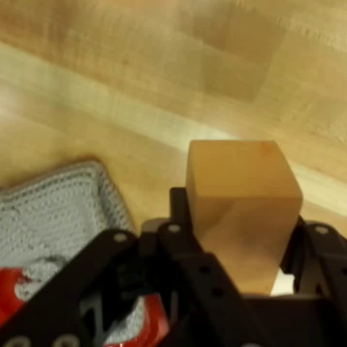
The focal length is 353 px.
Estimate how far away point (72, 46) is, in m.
0.232
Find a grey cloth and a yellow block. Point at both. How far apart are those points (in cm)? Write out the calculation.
Grey cloth: at (40, 218), depth ≈ 27.4 cm
Yellow block: at (246, 192), depth ≈ 11.7 cm
Offset across the image ≈ 12.6 cm
Depth offset = 27.4 - 11.7 = 15.7 cm
Distance = sqrt(offset across the image^2 + depth offset^2) = sqrt(12.6^2 + 15.7^2) = 20.1 cm
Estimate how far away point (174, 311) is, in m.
0.105
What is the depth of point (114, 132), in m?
0.266
